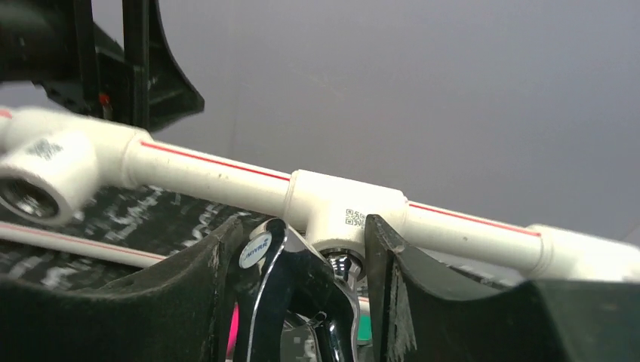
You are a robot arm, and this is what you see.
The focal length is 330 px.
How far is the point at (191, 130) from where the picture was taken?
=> ~74.8 cm
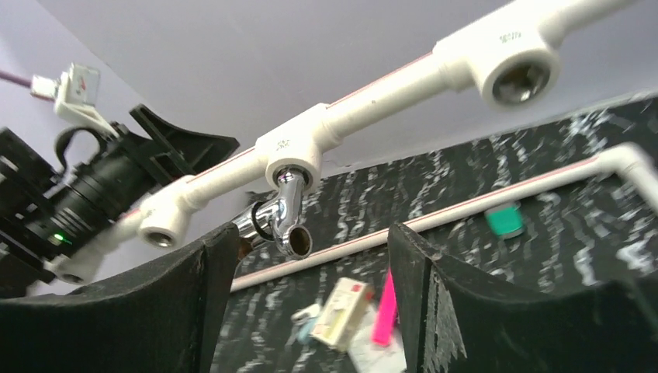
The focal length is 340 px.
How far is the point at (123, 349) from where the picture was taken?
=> ~6.5 cm
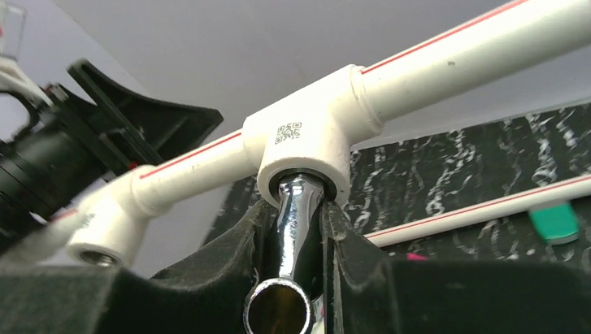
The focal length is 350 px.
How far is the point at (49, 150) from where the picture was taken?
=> ~25.4 cm
